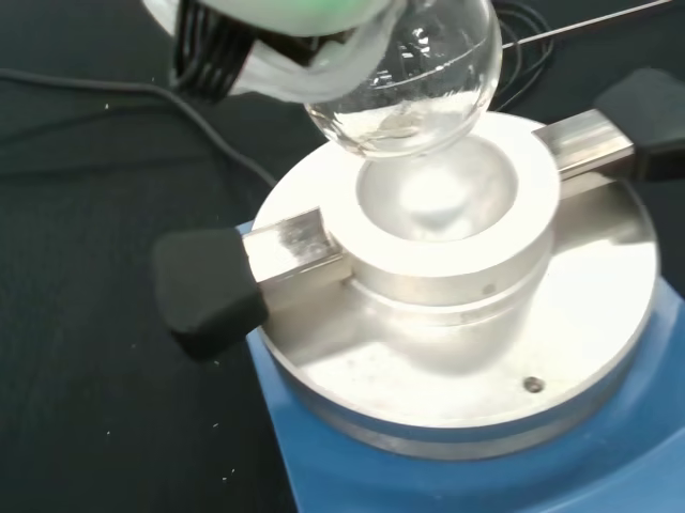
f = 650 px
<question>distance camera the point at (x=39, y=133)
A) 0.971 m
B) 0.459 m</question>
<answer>B</answer>
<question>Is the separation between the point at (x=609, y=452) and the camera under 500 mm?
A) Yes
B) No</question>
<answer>A</answer>
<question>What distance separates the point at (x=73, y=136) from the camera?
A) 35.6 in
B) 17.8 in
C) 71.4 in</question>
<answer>B</answer>
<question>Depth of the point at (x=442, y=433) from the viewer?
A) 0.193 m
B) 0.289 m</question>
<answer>A</answer>
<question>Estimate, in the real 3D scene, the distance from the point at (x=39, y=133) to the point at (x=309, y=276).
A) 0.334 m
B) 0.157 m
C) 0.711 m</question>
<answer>A</answer>
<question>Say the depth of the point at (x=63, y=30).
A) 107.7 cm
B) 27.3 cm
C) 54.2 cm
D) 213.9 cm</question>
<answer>C</answer>
